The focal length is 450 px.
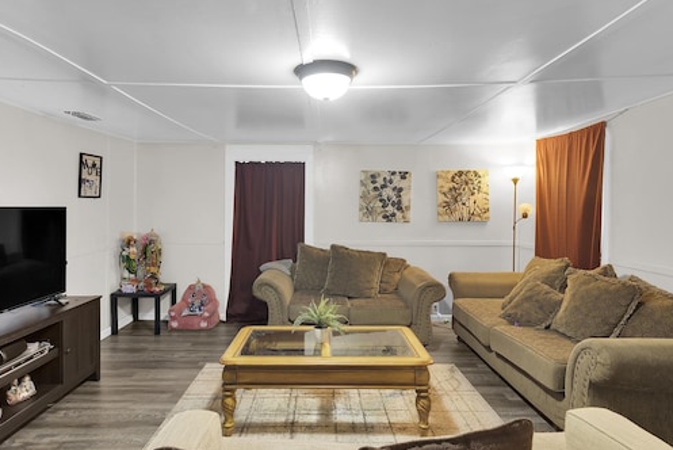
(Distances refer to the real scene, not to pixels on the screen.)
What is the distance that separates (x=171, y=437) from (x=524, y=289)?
10.3 ft

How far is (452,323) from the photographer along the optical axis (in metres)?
4.88

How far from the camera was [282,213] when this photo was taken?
573 centimetres

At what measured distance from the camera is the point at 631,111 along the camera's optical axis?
12.3ft

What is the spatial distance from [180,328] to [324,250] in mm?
1884

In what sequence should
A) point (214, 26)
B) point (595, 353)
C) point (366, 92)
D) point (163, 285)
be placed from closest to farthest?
point (214, 26) < point (595, 353) < point (366, 92) < point (163, 285)

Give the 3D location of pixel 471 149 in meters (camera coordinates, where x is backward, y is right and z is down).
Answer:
(-5.75, 1.71, -0.96)

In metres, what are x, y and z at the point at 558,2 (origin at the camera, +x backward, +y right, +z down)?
(-1.67, 0.83, -0.83)

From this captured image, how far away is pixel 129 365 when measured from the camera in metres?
4.09

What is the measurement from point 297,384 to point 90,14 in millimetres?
2300

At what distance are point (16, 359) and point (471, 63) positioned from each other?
3.31m

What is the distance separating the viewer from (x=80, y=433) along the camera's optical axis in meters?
2.88

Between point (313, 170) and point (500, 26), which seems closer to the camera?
point (500, 26)

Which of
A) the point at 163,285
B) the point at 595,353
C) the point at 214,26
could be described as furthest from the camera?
the point at 163,285

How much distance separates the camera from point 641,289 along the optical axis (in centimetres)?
303

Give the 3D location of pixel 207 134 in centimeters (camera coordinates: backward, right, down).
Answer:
(-492, -142, -100)

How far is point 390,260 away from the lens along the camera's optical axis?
17.5ft

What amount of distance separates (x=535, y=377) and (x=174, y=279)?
4.31 m

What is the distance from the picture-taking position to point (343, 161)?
226 inches

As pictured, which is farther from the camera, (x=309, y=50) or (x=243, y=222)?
(x=243, y=222)

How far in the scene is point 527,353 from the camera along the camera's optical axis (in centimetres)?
311

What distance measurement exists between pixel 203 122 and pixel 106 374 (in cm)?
234

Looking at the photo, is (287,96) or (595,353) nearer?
(595,353)
